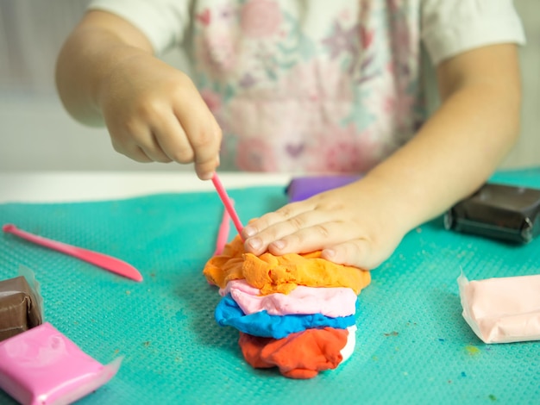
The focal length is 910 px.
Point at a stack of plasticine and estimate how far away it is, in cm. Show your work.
Location: (287, 308)
Edge pixels: (204, 269), (354, 339)
Apparent size = √((354 − 204)² + (339 − 269)²) = 166 px
True size ≈ 8.8 cm
Distance from the camera = focal length × true size / apparent size = 910 × 8.8 / 166 = 48.2 cm
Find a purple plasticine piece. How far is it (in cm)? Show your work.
Location: (317, 185)
Edge pixels: (286, 192), (360, 175)
Apparent size = √((360 − 286)² + (192 − 175)²) = 76 px
True size ≈ 5.2 cm
Distance from the camera = focal length × true size / apparent size = 910 × 5.2 / 76 = 62.3 cm
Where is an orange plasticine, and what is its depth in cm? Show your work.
Location: (282, 271)
Edge pixels: (206, 264), (370, 277)
Apparent size = √((370 − 206)² + (277 − 264)²) = 165 px
True size ≈ 9.0 cm
Distance from the camera = focal length × true size / apparent size = 910 × 9.0 / 165 = 49.6 cm
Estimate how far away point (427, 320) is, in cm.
50.4
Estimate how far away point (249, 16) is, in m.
0.735
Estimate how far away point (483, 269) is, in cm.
55.2
